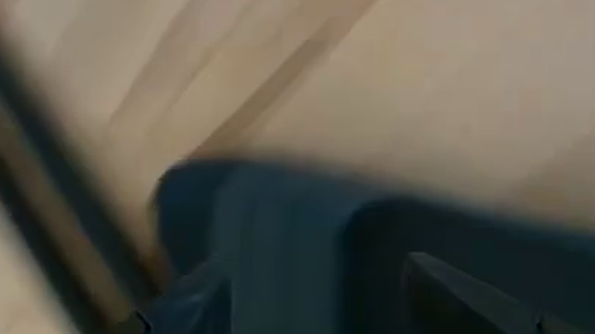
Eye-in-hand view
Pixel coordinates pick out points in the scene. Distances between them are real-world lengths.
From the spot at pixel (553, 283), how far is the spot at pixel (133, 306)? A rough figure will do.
8 in.

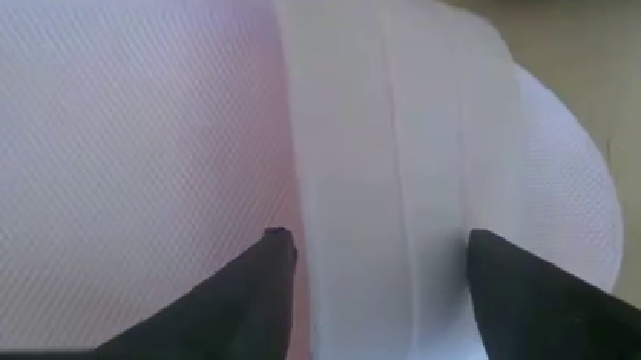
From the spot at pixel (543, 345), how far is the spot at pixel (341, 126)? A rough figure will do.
2 in.

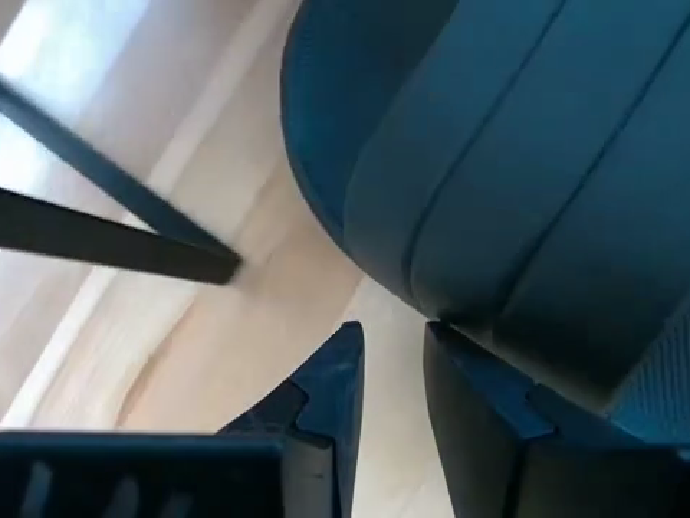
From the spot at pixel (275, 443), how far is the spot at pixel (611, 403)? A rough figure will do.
3 in.

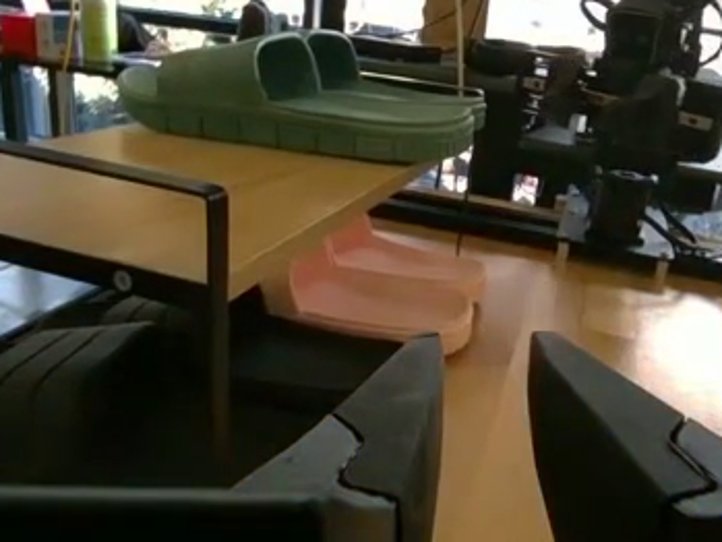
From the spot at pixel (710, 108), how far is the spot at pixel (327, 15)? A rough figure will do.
31 in.

